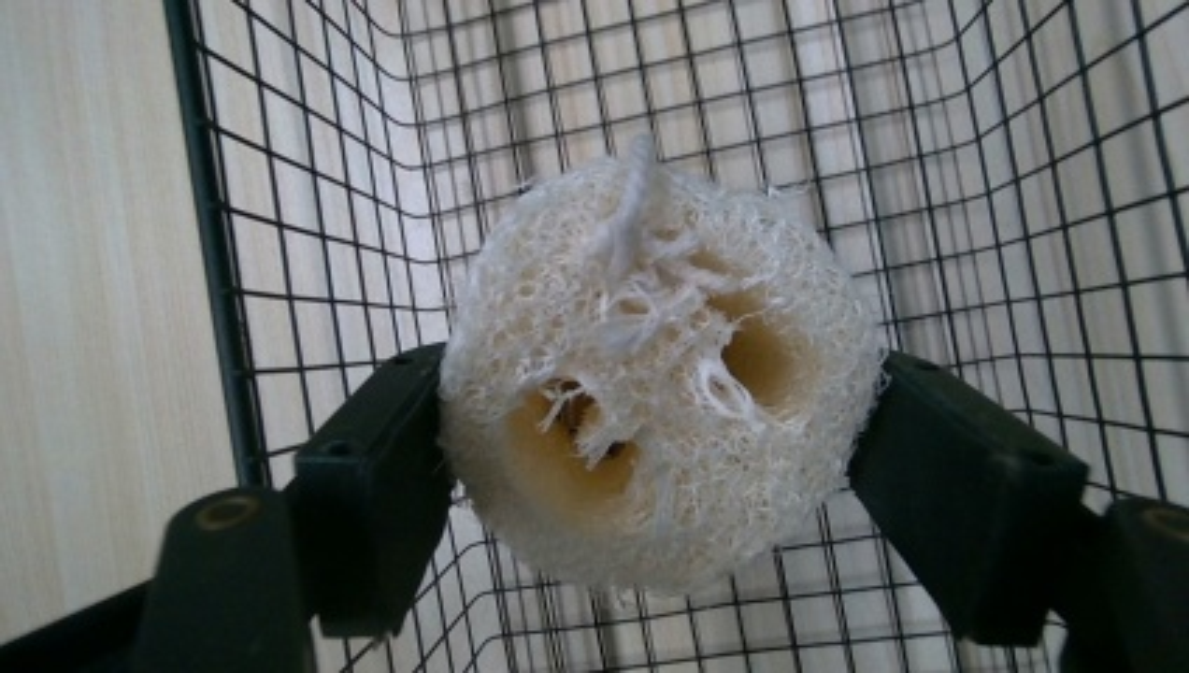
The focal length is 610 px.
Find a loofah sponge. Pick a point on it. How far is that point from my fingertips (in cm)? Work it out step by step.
Where the fingertips would meet: at (641, 371), depth ≈ 11.2 cm
Loofah sponge: at (666, 354), depth ≈ 7.7 cm
Forward = object depth - fingertip depth = 7.7 - 11.2 = -3.5 cm
Right of the fingertips ≈ 0.0 cm
Down from the fingertips ≈ -0.4 cm
Straight-line distance = √(forward² + right² + down²) = √((-3.5)² + 0.0² + (-0.4)²) = 3.5 cm
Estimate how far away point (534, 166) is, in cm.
16.8
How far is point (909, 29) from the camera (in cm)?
15.4
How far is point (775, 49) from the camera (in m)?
0.159
